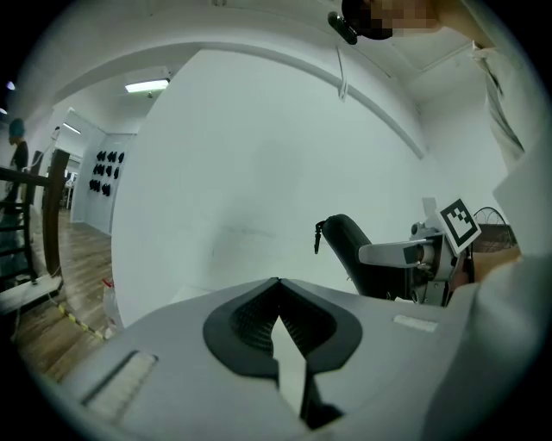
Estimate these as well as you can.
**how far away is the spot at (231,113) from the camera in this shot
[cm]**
47.2

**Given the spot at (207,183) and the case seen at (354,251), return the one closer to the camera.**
case seen at (354,251)

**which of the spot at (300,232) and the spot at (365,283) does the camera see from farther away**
spot at (300,232)

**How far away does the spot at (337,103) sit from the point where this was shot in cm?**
61.8

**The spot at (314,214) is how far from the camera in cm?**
57.3

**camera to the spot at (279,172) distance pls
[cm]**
53.1

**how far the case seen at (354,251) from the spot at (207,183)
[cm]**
51.4

